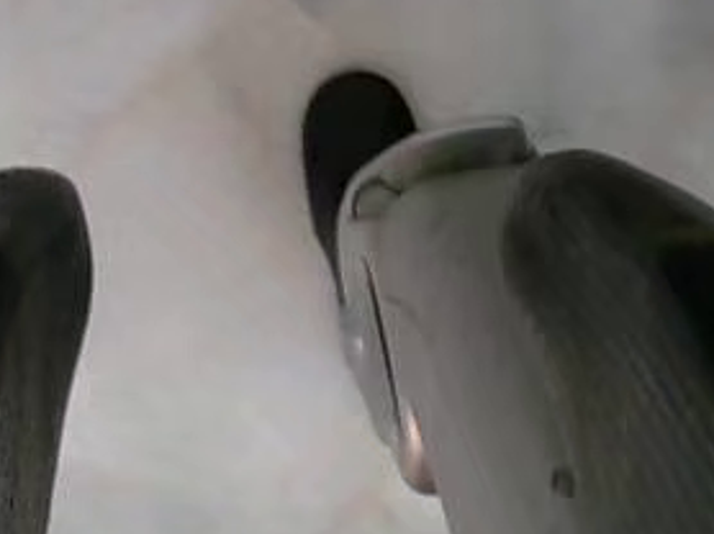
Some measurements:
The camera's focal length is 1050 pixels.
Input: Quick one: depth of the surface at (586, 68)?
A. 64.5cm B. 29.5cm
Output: A.
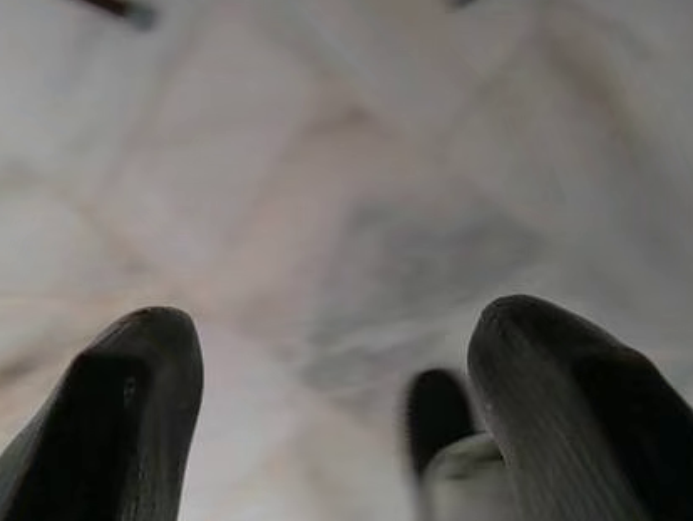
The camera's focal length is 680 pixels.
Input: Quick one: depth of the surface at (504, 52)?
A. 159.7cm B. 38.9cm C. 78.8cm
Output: C.
